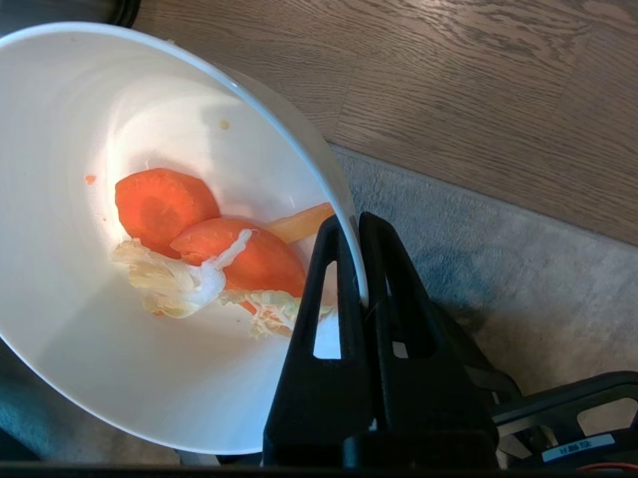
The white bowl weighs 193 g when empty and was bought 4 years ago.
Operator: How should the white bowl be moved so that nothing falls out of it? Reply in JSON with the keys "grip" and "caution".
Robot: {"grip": "hold it firmly by the rim", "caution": "keep it level and move slowly so the contents stay inside"}
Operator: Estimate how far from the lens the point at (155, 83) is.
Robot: 12.1 cm, roughly.
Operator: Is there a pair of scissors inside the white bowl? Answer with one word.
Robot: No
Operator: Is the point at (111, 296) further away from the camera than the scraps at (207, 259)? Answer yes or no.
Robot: yes
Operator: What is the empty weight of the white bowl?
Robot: The white bowl weighs 193 g when empty.
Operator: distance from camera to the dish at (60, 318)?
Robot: 13.6 cm, roughly.
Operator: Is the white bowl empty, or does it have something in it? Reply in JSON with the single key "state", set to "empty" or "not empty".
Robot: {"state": "not empty"}
